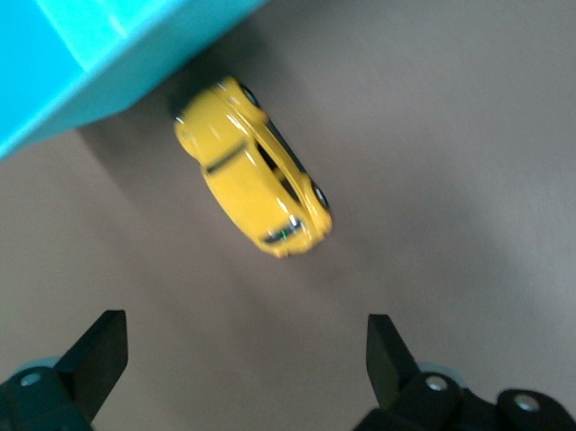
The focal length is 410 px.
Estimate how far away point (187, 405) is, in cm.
30.3
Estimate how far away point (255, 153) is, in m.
0.210
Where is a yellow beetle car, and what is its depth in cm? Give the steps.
Location: (256, 178)
Endpoints: (198, 95), (307, 249)
Size in pixels = √((307 - 198)² + (249 - 95)²) = 189 px
Physical size ≈ 10.4 cm
Distance from the camera = focal length × physical size / size in pixels = 410 × 10.4 / 189 = 22.6 cm
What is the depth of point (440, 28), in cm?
19.9
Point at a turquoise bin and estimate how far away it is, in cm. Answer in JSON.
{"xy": [62, 20], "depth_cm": 24.0}
